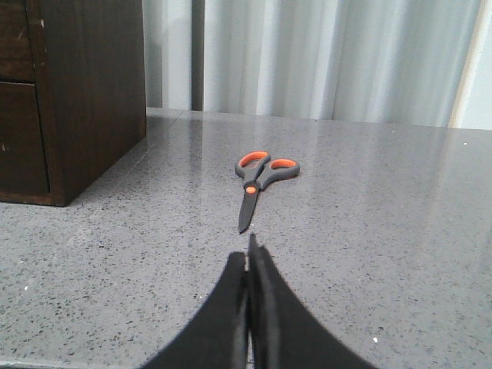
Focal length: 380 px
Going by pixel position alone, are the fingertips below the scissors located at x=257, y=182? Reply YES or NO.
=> YES
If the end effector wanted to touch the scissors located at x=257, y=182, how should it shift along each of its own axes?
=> 1.1 centimeters right; 8.6 centimeters down; 29.8 centimeters forward
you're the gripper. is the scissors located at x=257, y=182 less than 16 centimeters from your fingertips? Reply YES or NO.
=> NO
